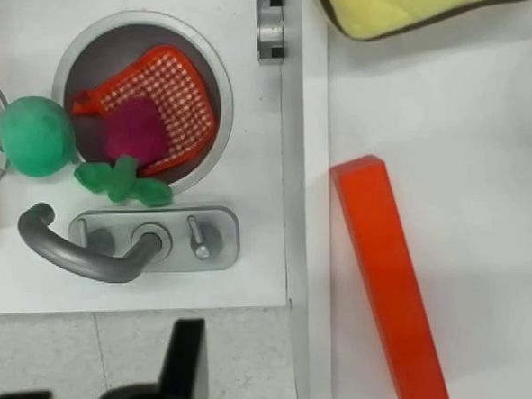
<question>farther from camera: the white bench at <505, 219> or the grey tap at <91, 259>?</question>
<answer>I think the grey tap.</answer>
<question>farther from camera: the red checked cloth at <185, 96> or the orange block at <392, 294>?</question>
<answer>I think the red checked cloth.</answer>
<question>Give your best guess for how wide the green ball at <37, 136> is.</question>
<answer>0.059 m</answer>
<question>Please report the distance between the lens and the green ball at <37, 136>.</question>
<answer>0.546 m, roughly.</answer>
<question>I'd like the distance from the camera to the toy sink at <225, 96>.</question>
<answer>Maybe 0.592 m.</answer>
